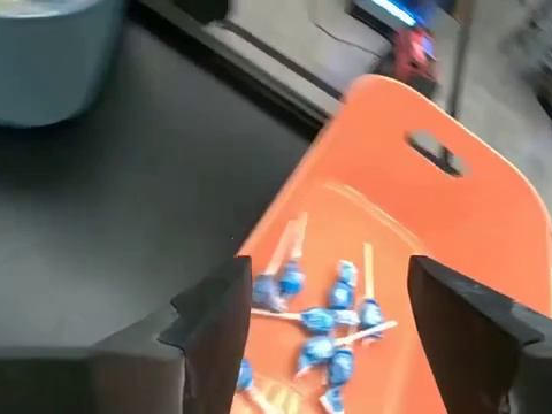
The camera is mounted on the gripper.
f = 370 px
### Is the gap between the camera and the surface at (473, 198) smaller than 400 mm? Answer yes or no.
Yes.

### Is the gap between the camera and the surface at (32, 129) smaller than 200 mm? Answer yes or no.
No.

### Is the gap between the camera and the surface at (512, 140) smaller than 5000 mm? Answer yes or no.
Yes.

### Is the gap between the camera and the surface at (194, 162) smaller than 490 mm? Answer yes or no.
Yes.

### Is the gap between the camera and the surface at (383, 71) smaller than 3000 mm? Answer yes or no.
Yes.

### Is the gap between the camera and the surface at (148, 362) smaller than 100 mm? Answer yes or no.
Yes.

